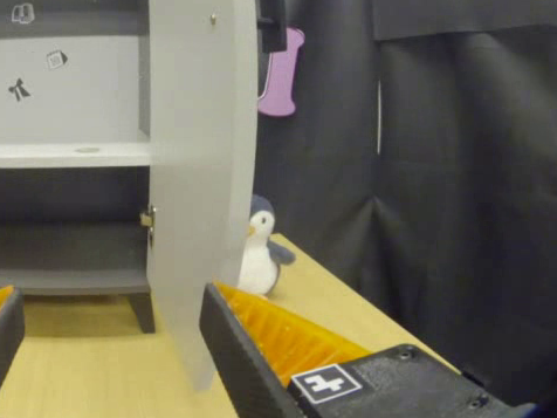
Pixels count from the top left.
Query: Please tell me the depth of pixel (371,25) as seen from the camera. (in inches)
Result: 41.1 inches
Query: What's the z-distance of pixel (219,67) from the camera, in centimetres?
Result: 24.0 centimetres
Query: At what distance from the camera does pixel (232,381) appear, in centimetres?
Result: 11.9 centimetres
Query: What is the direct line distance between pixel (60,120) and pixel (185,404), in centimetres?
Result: 60.0 centimetres
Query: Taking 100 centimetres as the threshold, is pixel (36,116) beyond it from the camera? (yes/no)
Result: No
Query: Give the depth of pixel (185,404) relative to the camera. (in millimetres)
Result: 464 millimetres
